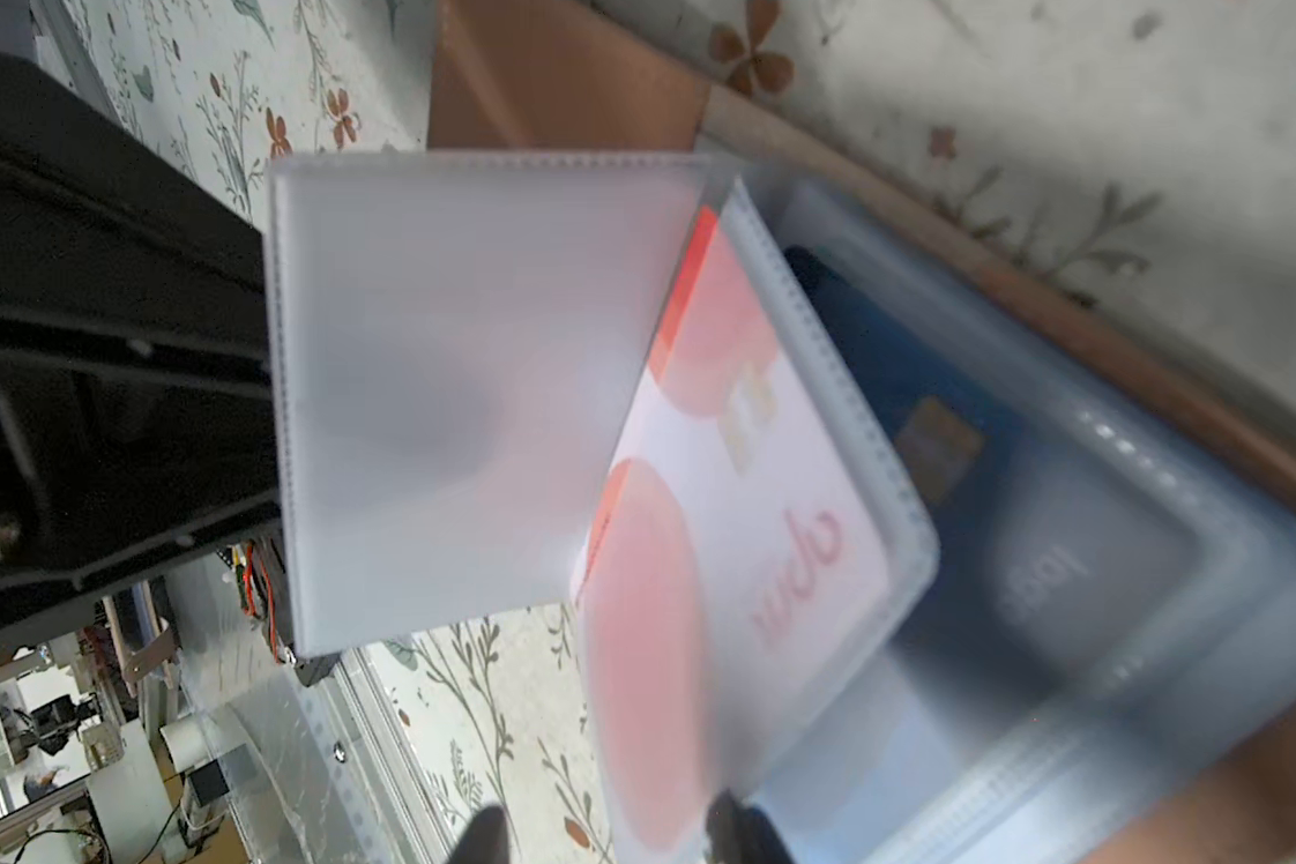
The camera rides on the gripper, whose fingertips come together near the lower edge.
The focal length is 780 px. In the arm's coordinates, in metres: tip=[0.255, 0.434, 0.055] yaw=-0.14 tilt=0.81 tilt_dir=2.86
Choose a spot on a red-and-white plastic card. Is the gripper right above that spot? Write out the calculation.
Red-and-white plastic card: pixel (776, 526)
Going straight down, the gripper lands at: (689, 807)
Gap right in the image ~ 0.009 m
Gap up in the image ~ 0.042 m
Image right, in the arm's axes = (cos(yaw), sin(yaw)) = (cos(-0.14), sin(-0.14)) = (0.990, -0.140)
Image up, in the arm's axes = (-sin(yaw), cos(yaw)) = (0.140, 0.990)
Move = gap right * image right + gap up * image up = 0.009 * (0.990, -0.140) + 0.042 * (0.140, 0.990) = (0.015, 0.040) m
Target = tip + move = (0.255, 0.434) + (0.015, 0.040) = (0.270, 0.474) m
Length of the move = sqrt(0.015**2 + 0.040**2) = 0.043 m
Lined up (within 0.02 m)? 0.043 >= 0.02, so no
